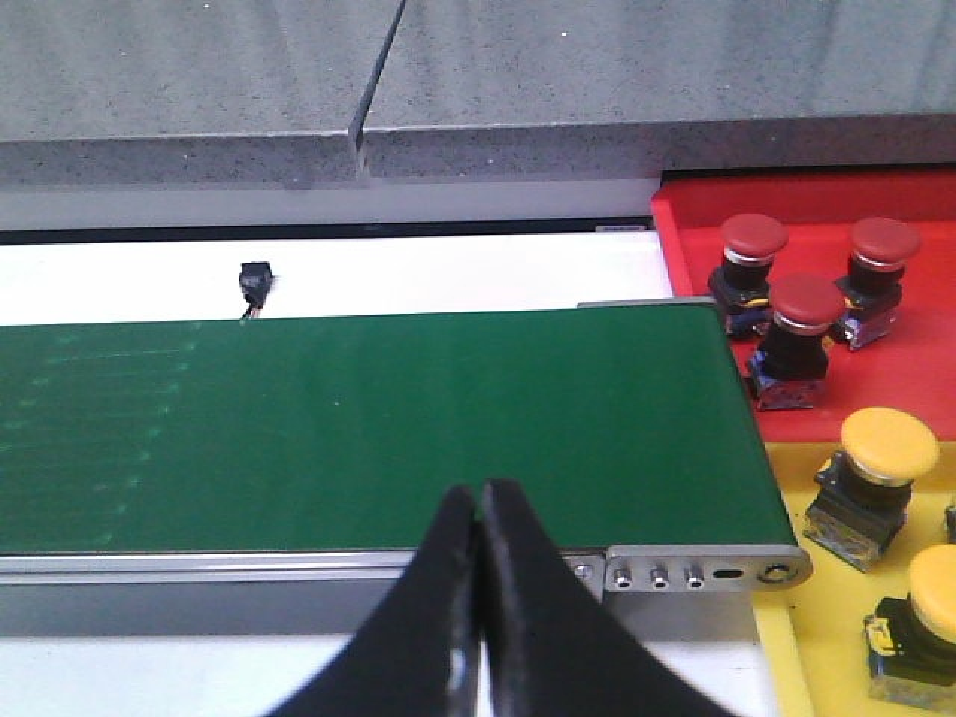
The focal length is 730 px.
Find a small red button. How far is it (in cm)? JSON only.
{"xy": [752, 235], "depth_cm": 43.2}
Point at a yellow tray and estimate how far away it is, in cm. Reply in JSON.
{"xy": [811, 623], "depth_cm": 34.0}
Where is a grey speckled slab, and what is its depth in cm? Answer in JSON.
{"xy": [548, 88], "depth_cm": 55.2}
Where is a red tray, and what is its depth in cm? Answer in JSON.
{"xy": [904, 372], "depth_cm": 44.7}
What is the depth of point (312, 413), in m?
0.361
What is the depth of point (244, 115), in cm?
54.6
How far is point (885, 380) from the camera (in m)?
0.444
